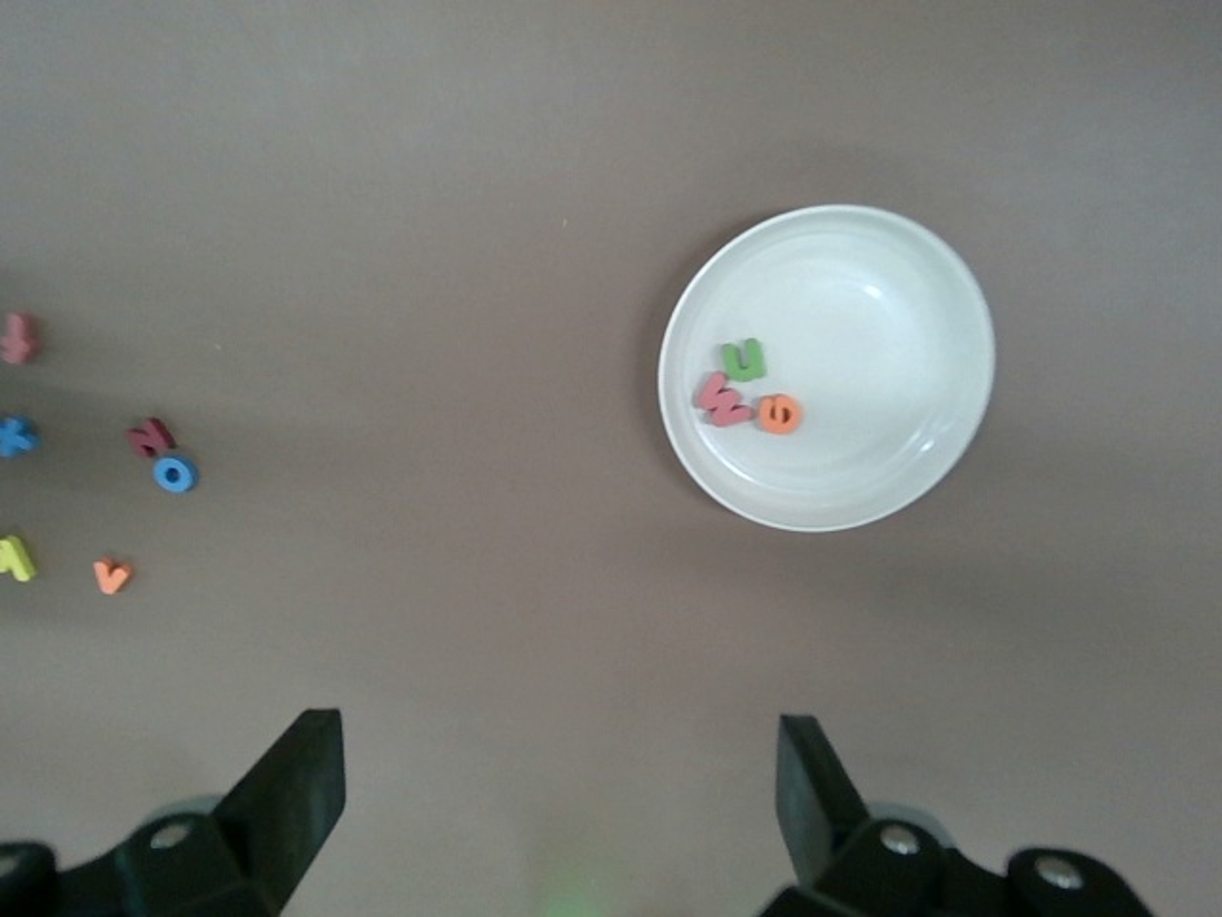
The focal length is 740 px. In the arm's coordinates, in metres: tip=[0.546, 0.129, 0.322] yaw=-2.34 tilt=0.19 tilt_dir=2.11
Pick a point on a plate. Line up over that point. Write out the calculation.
Plate: pixel (917, 289)
Going straight down, the gripper lands at: (619, 403)
Gap right in the image ≈ 0.178 m
Gap up in the image ≈ 0.072 m
Image right, in the arm's axes = (cos(yaw), sin(yaw)) = (cos(-2.34), sin(-2.34)) = (-0.696, -0.718)
Image up, in the arm's axes = (-sin(yaw), cos(yaw)) = (0.718, -0.696)
Move = gap right · image right + gap up · image up = 0.178 · (-0.696, -0.718) + 0.072 · (0.718, -0.696) = (-0.072, -0.178) m
Goal = tip + move = (0.546, 0.129) + (-0.072, -0.178) = (0.474, -0.049) m
Distance to move = √((-0.072)² + (-0.178)²) = 0.192 m
Lined up to begin with (within 0.02 m)? 0.192 ≥ 0.02, so no
